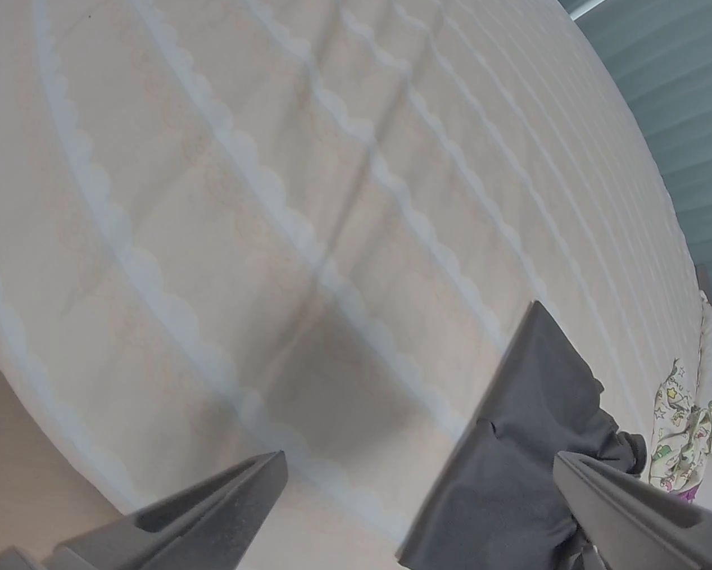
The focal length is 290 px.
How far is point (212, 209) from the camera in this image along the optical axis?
0.484 ft

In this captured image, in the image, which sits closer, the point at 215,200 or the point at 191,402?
the point at 191,402

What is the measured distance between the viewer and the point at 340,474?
0.141 meters

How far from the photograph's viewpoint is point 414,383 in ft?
0.558

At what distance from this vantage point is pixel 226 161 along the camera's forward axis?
155 mm

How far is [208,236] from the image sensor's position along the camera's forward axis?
145mm

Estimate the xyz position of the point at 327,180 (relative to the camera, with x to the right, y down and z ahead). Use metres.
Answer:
(-0.018, -0.062, 0.175)

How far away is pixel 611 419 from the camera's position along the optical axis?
8.93 inches

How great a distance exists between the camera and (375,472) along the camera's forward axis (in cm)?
14.7

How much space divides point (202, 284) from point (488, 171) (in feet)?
0.774

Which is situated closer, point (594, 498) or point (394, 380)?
point (594, 498)

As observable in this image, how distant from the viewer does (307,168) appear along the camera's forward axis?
17.1 centimetres

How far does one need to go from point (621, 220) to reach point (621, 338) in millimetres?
220

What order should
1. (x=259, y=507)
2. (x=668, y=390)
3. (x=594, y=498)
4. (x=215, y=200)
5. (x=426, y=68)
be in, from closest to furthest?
1. (x=594, y=498)
2. (x=259, y=507)
3. (x=215, y=200)
4. (x=426, y=68)
5. (x=668, y=390)

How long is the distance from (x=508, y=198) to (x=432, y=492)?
0.822ft

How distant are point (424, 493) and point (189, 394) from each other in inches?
5.87

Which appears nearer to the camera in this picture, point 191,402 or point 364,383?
point 191,402

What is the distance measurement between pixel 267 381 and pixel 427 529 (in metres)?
0.133

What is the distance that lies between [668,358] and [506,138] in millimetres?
637

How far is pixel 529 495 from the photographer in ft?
0.541

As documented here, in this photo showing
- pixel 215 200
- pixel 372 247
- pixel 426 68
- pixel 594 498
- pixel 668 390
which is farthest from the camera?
pixel 668 390

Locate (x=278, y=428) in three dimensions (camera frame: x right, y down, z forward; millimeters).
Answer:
(-41, 70, 136)

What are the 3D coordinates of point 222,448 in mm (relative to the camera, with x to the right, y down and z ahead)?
(-67, 76, 125)
